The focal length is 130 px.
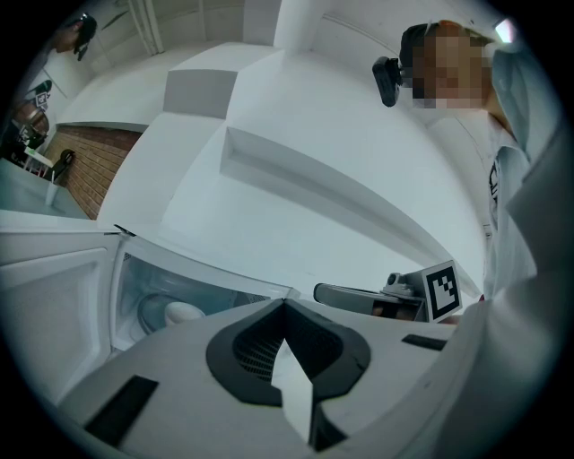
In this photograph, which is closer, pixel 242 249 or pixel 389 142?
pixel 242 249

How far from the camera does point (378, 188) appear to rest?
0.547m

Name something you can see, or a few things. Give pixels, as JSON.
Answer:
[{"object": "bowl", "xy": [183, 312]}]

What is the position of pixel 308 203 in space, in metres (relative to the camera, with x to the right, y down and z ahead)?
(0.101, -0.120, 0.635)

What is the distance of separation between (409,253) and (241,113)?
1.282m

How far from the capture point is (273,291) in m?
0.268

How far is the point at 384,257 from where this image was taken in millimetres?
692

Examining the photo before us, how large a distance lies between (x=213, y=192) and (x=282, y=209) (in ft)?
1.065

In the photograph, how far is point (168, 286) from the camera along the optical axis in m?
0.342

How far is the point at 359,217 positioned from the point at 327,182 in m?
0.264

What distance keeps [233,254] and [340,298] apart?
49.1 centimetres

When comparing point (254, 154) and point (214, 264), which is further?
point (254, 154)

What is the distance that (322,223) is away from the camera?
0.636 metres

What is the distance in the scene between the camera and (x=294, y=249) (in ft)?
1.946

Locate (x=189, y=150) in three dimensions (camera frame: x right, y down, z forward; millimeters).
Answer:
(-347, -282, 381)

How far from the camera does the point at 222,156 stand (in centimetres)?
53.4

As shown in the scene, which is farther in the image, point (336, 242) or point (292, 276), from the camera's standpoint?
point (336, 242)

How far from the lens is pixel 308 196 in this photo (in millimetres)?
640
